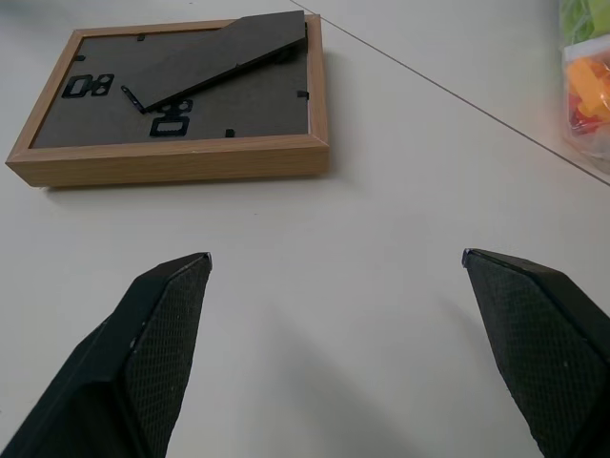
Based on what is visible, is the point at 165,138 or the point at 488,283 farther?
the point at 165,138

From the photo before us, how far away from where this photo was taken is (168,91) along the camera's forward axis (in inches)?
8.30

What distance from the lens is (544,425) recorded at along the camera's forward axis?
6.8cm

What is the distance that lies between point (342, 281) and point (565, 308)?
0.11 metres

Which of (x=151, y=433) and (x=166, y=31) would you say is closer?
(x=151, y=433)

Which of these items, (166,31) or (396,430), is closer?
(396,430)

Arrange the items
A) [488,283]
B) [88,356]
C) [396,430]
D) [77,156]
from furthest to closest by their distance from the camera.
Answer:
[77,156]
[396,430]
[488,283]
[88,356]

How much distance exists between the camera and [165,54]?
240 millimetres

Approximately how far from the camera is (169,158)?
0.640 feet

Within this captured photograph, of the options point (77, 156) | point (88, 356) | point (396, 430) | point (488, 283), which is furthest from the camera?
point (77, 156)

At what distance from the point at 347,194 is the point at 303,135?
41 millimetres

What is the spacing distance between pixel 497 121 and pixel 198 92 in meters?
0.18

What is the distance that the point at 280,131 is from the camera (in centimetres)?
19.7

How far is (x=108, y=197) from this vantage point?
219 millimetres

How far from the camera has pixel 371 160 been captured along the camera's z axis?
0.22 m

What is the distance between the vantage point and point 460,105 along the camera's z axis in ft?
0.78

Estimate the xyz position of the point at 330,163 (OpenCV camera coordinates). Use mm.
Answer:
(18, -38, 220)

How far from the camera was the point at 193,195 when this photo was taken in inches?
8.53

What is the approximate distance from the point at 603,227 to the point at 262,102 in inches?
7.54

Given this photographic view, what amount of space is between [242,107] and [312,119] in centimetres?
4.0

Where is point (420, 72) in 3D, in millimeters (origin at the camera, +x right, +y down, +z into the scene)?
(82, -106, 252)

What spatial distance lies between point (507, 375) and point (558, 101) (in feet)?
0.74

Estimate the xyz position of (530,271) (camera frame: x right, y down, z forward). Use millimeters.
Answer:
(47, 9, 75)
